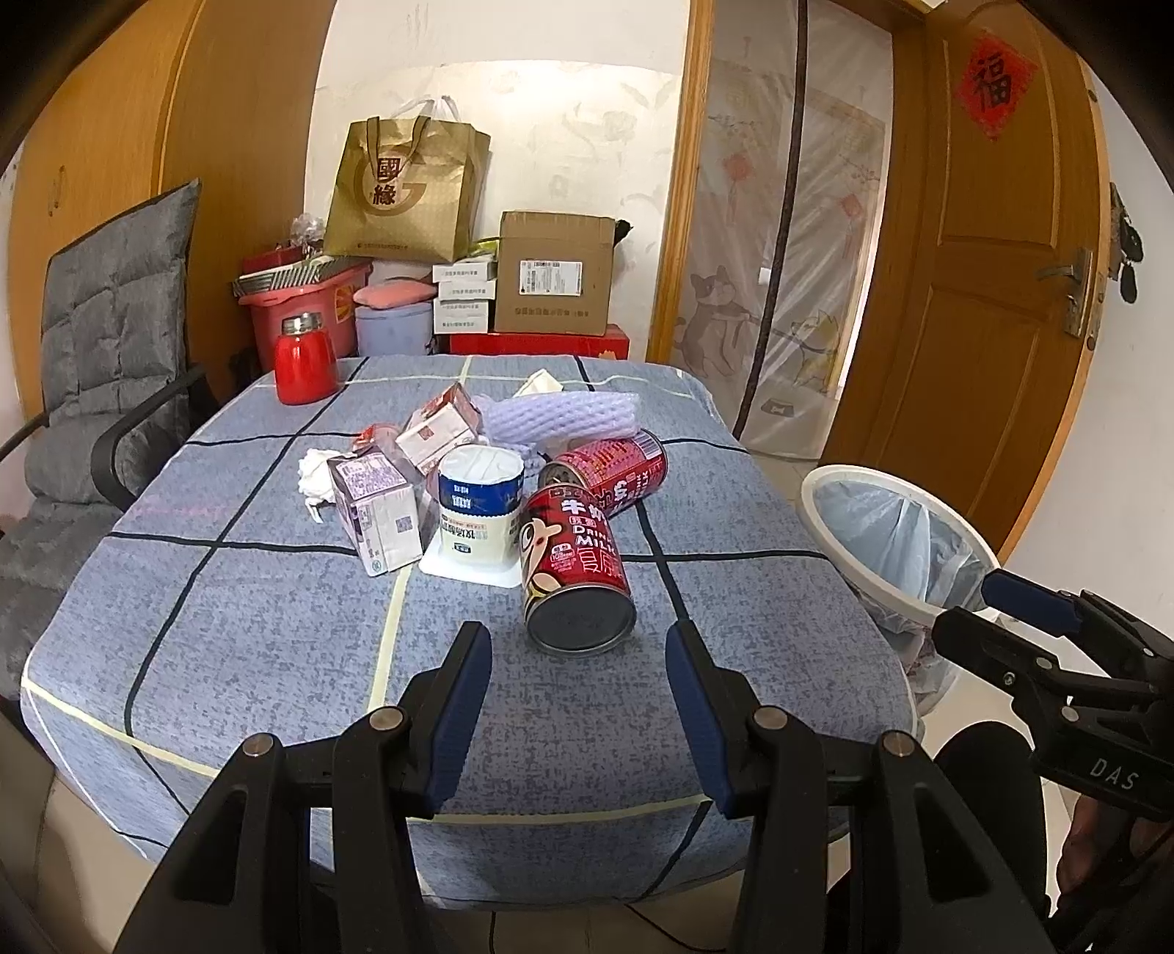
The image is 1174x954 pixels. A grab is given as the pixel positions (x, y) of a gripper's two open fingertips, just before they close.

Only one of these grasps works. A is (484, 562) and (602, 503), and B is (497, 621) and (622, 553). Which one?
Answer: B

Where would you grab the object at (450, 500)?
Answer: [[495, 578], [627, 556]]

